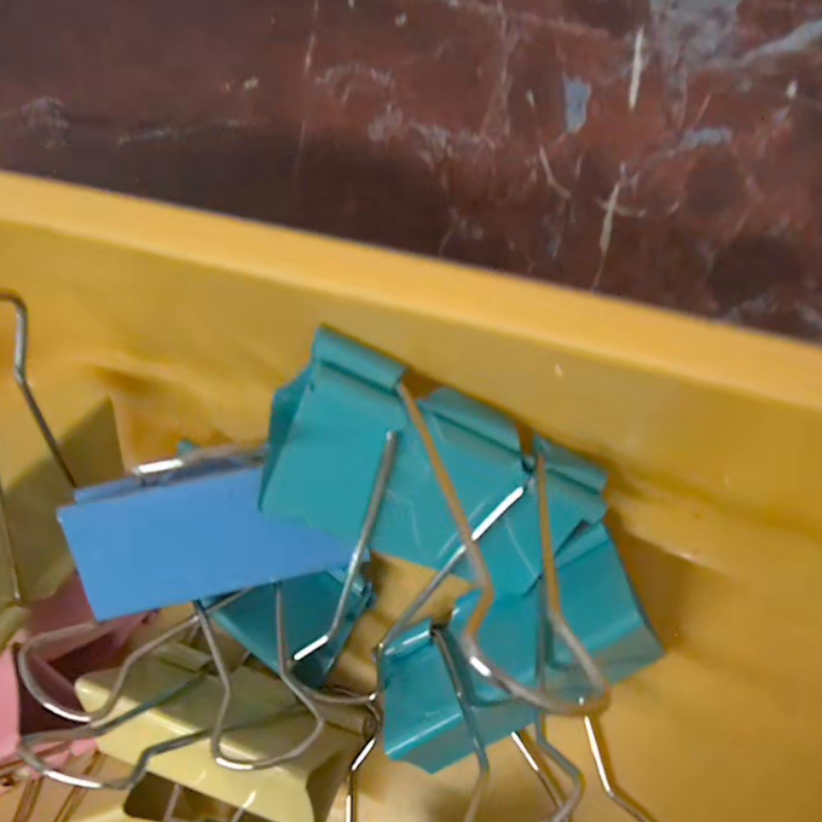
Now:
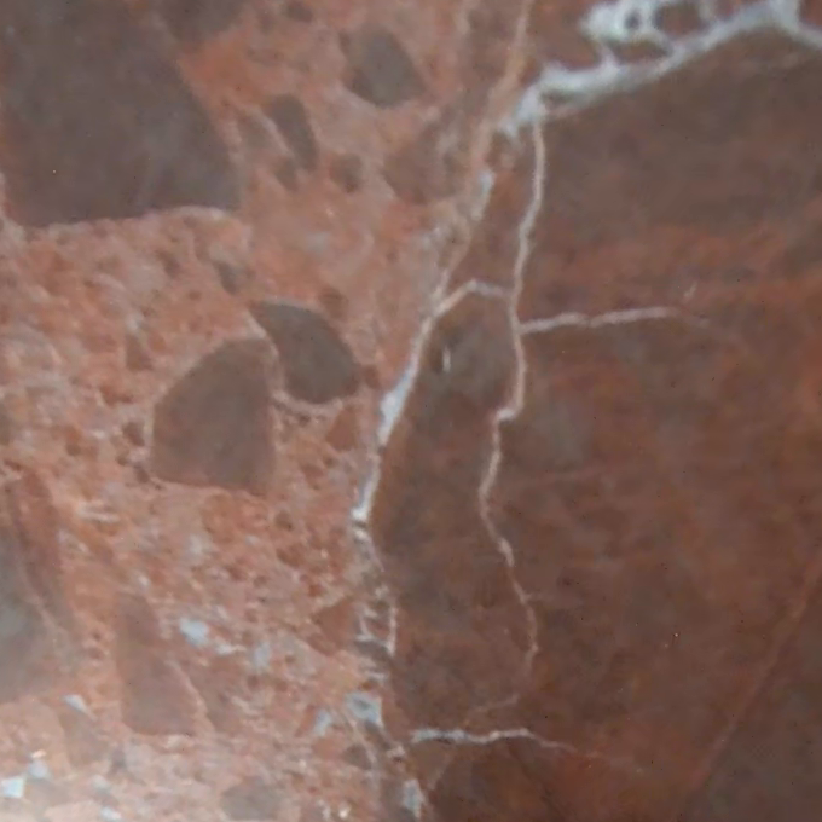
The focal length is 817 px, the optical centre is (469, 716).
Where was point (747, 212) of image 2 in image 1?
out of view
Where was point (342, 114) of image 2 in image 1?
out of view
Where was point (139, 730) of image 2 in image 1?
out of view
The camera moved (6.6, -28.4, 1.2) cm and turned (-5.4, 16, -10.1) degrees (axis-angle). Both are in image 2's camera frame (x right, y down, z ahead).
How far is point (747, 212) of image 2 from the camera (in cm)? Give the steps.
Same point in image 1: out of view, so can't triangulate
Depth by eye ≈ 8.7 cm
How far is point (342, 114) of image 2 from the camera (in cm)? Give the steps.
Same point in image 1: out of view, so can't triangulate
Depth by eye ≈ 8.8 cm
